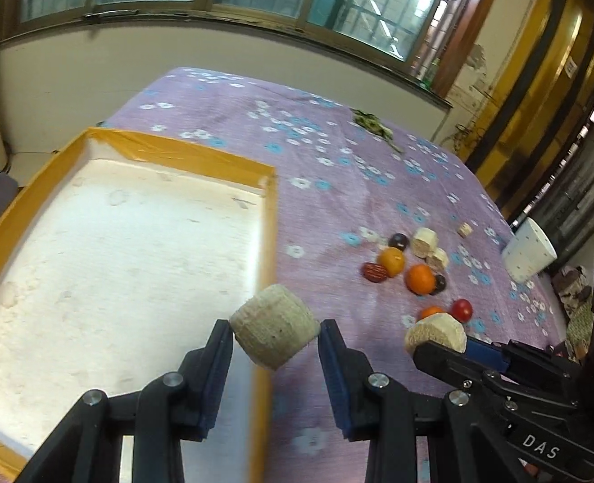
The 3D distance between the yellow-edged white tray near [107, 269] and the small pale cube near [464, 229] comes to 20.2 in.
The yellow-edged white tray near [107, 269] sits 7.3 in from the camera.
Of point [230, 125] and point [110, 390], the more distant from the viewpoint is point [230, 125].
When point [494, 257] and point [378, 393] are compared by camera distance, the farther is point [494, 257].
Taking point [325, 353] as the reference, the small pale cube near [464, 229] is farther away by 12.8 in.
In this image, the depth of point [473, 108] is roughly 49.3 in.
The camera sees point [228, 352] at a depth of 4.0 in.
